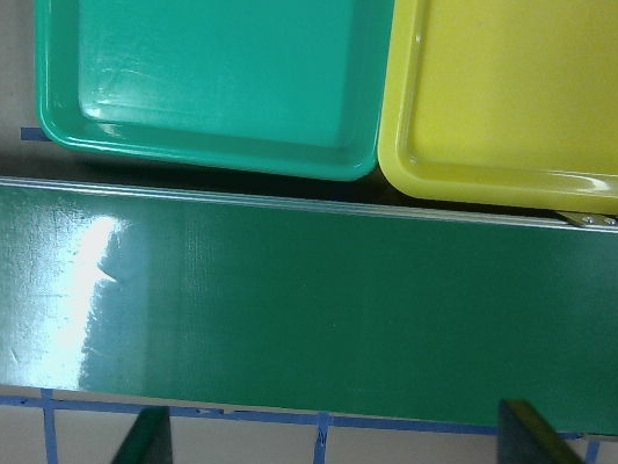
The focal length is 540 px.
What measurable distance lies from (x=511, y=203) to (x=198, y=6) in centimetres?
26.4

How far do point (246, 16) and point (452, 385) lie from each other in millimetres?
299

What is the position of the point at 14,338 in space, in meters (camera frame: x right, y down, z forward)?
(-0.208, 0.075, 0.376)

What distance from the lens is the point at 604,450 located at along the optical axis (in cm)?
48.5

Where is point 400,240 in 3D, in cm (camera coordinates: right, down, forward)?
(6.0, 0.6, 35.5)

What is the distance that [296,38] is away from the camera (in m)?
0.386

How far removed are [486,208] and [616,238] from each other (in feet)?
0.276

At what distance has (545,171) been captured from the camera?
41.1cm

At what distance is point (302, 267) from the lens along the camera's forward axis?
0.361m

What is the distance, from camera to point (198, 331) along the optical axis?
1.225ft

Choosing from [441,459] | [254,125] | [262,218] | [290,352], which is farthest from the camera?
[441,459]

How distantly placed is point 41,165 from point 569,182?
15.80 inches

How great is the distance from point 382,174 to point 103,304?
22.3cm

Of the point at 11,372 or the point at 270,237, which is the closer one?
the point at 270,237

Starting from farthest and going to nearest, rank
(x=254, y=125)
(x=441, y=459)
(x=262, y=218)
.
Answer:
1. (x=441, y=459)
2. (x=254, y=125)
3. (x=262, y=218)

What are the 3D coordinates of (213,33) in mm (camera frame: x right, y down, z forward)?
(-69, -144, 385)

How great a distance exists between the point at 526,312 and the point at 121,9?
1.160 ft

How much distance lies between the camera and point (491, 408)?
38.7 cm

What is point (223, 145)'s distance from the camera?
396mm

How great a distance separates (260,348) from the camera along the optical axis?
1.235 feet

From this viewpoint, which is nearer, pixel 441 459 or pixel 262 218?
pixel 262 218

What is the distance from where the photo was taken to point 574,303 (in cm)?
36.7

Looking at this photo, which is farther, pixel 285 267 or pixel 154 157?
pixel 154 157
